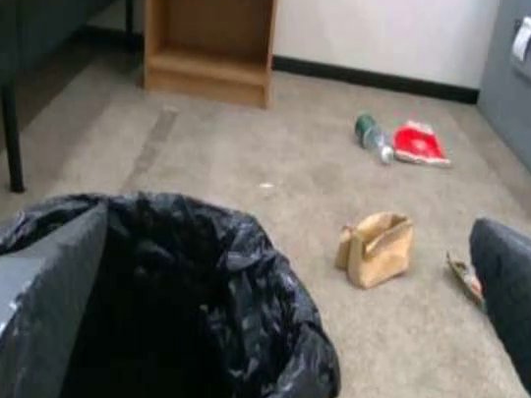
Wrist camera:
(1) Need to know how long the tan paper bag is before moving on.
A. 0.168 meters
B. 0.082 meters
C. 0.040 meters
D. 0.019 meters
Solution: A
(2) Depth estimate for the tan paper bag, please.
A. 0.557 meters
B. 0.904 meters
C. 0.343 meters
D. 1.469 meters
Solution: B
